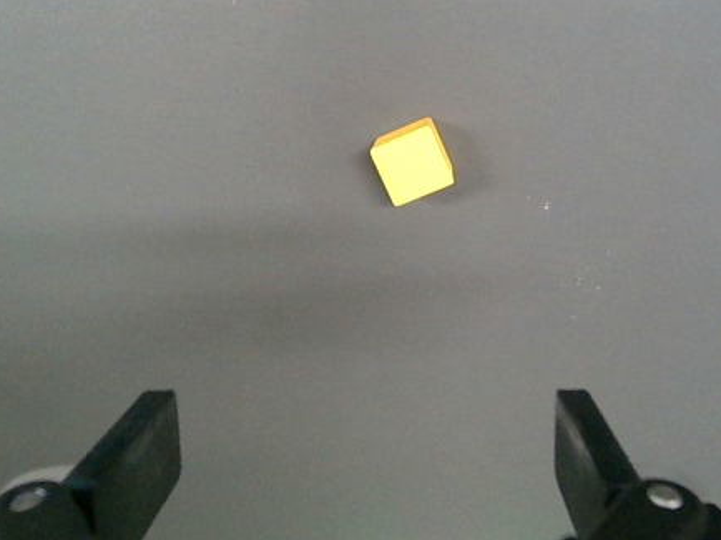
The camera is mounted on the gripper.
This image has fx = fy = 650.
How wide does the hand have to open to take the block located at (411, 162)?
Answer: 5.7 centimeters
